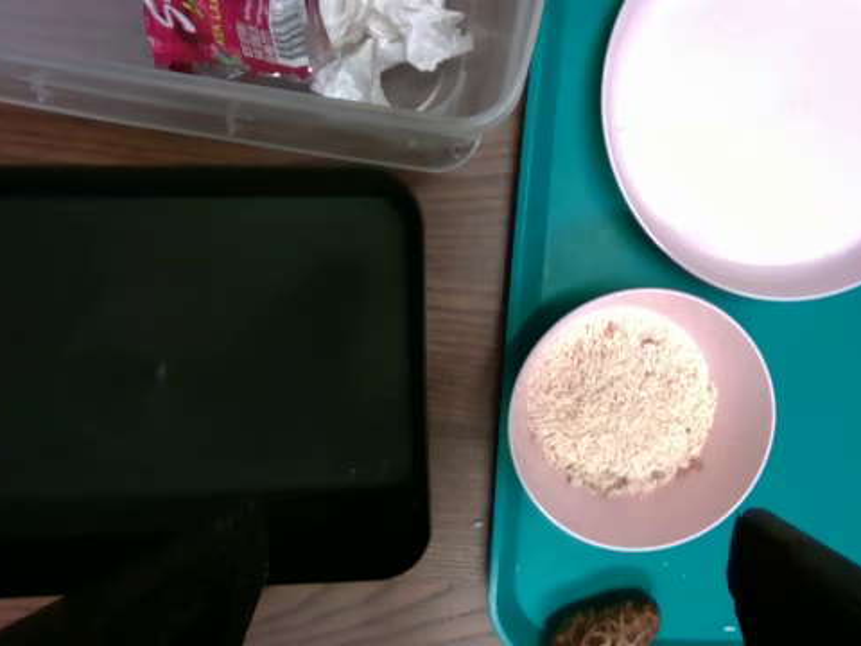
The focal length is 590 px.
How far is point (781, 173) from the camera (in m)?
0.290
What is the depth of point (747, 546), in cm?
9.0
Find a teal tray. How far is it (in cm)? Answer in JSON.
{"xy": [854, 347], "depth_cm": 30.9}
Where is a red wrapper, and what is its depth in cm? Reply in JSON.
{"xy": [230, 38], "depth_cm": 22.0}
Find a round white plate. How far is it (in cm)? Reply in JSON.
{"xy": [795, 106], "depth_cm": 28.6}
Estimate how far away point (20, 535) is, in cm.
28.7
